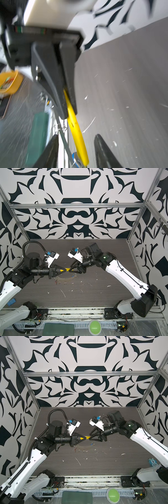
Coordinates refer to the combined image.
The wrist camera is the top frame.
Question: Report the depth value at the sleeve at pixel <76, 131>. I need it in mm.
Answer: 95

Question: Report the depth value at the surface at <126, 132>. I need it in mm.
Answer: 340

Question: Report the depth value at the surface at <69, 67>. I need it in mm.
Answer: 108

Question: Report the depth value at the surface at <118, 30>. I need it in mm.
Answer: 644

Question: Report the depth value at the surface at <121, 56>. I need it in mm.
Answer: 516

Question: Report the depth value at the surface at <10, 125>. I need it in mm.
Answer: 499

